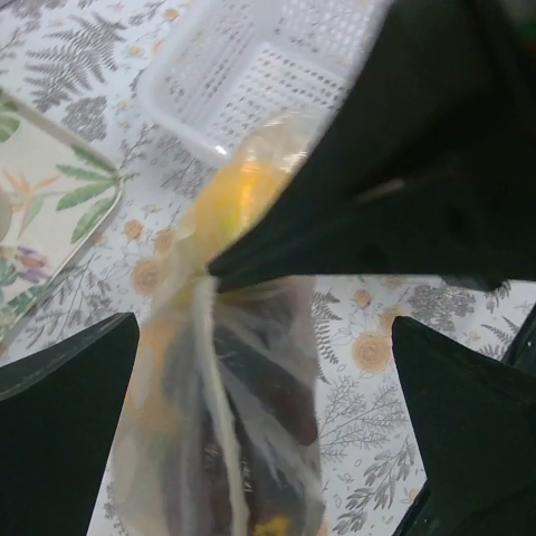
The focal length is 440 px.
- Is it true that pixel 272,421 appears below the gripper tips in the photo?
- Yes
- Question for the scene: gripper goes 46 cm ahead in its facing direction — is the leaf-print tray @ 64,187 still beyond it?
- No
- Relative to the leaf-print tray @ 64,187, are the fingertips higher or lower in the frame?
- Lower
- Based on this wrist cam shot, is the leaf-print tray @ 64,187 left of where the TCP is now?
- Yes
